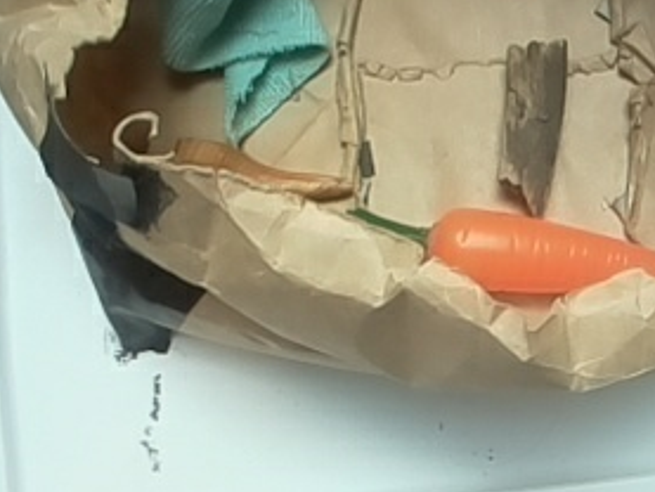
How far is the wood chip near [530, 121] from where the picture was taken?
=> 29.1 cm.
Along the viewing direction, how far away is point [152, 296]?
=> 26.6 cm.
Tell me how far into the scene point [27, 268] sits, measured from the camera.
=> 30.9 cm.
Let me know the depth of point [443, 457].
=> 27.3 cm.
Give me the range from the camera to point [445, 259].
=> 27.0 cm.
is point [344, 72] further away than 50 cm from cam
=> No.
